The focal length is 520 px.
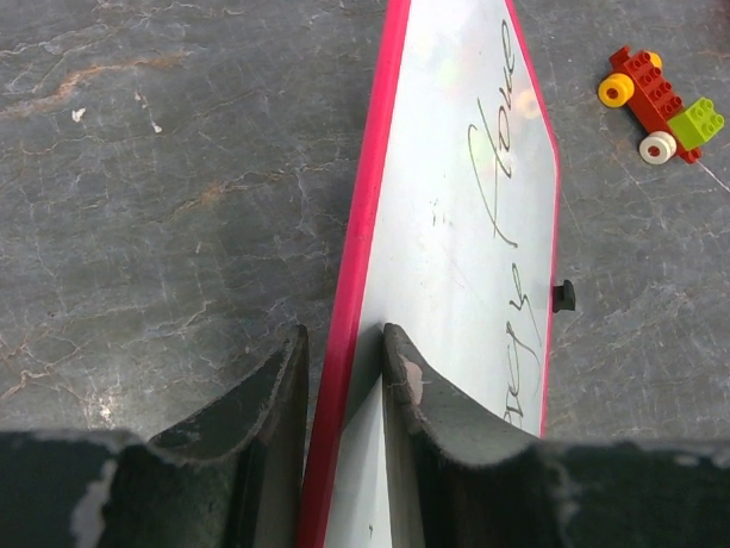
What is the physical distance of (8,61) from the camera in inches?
12.26

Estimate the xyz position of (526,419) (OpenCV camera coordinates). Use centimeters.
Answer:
(9.9, 9.0, 31.9)

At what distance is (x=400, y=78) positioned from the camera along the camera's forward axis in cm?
16.3

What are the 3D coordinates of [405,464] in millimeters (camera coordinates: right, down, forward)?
(7, 32, 87)

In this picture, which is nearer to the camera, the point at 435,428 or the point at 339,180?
the point at 435,428

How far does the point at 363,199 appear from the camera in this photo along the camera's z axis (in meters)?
0.147

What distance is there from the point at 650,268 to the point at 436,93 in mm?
346

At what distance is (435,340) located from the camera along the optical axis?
190 millimetres

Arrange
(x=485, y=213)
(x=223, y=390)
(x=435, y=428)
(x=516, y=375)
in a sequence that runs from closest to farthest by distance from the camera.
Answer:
(x=435, y=428) < (x=485, y=213) < (x=516, y=375) < (x=223, y=390)

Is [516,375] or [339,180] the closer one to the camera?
[516,375]

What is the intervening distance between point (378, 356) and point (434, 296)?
0.155 ft

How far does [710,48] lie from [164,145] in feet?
1.812

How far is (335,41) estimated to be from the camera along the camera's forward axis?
1.286 ft

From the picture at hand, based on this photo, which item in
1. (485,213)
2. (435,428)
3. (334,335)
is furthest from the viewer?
(485,213)

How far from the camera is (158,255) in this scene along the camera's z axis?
318mm

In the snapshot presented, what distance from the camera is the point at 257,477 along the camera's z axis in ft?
0.213

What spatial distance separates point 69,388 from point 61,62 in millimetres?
206

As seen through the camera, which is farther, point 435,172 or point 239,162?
point 239,162

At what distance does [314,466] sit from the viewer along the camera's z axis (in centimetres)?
12.5

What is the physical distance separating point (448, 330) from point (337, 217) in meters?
0.180

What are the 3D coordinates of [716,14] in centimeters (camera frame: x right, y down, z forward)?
(37.5, -27.7, 55.5)

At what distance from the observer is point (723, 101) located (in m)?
0.528

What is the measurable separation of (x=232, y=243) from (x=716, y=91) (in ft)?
1.676
